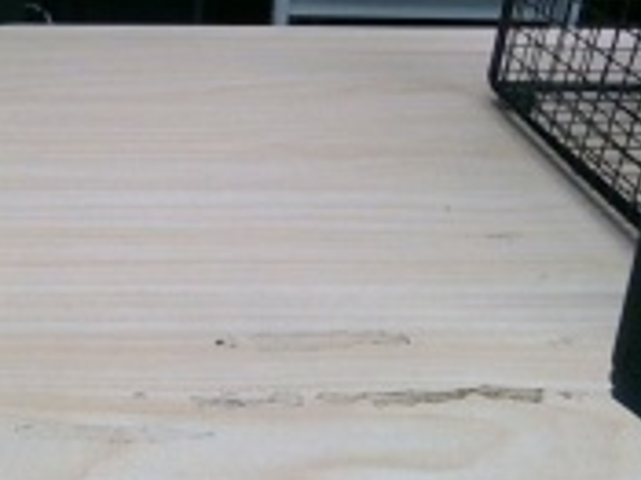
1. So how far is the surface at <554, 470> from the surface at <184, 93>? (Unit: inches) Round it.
Roughly 10 inches in a straight line.
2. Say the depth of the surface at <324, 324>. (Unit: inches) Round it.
The camera is 10 inches from the surface at <324, 324>.
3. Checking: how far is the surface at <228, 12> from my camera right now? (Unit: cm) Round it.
Its depth is about 203 centimetres.
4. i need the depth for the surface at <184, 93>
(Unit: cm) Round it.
39 centimetres or so.
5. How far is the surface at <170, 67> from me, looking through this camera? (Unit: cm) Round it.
Close to 42 centimetres.
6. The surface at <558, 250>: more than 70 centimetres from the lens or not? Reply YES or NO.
NO
